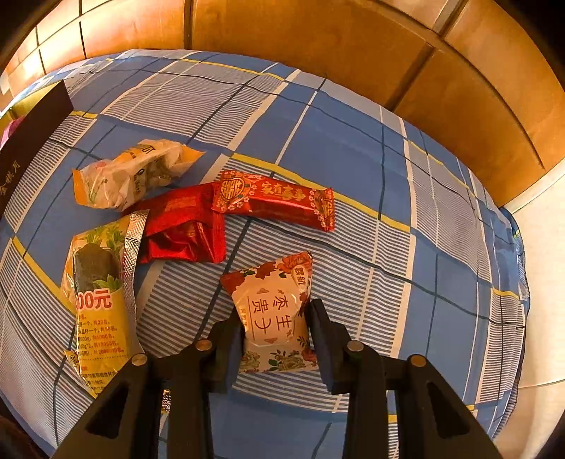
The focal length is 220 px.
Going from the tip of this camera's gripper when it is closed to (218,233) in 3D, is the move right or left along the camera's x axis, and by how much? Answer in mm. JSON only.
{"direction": "left", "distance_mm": 34}

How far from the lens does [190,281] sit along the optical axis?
0.393 feet

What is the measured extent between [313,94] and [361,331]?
25.8 cm

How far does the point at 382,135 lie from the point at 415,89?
147 mm

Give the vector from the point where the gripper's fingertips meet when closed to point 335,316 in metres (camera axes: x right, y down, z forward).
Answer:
(0.036, 0.009, 0.001)

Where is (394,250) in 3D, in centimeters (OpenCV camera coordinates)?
(9.6, 0.4, 15.8)

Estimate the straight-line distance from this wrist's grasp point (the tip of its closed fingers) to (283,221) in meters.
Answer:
0.056

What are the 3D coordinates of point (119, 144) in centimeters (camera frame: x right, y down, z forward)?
(-14.3, -9.2, 14.2)

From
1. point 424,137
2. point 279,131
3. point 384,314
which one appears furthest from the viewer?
point 424,137

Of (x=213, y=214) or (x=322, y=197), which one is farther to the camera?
(x=322, y=197)

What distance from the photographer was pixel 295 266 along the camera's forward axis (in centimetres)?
11.2

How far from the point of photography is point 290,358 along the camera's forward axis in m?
0.098

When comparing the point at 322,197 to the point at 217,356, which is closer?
the point at 217,356

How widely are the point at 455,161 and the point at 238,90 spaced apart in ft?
1.176

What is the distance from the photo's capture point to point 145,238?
11.1cm

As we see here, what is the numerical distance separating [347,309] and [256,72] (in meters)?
0.292

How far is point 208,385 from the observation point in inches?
2.40

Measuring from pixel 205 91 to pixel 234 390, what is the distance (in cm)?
27.0

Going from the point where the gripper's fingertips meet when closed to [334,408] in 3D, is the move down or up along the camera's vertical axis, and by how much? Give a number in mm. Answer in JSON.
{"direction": "down", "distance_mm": 67}

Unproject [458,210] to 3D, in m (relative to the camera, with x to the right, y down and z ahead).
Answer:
(0.236, -0.046, 0.206)

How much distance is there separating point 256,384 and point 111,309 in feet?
0.286

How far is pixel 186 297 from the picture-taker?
0.116 meters

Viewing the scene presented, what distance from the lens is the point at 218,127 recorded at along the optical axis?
0.549ft

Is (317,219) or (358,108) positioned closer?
(317,219)

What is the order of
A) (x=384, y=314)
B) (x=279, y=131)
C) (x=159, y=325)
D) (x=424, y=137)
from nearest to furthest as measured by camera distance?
(x=159, y=325), (x=384, y=314), (x=279, y=131), (x=424, y=137)

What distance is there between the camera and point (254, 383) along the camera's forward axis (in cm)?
10.4

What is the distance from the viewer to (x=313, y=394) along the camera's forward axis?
108mm
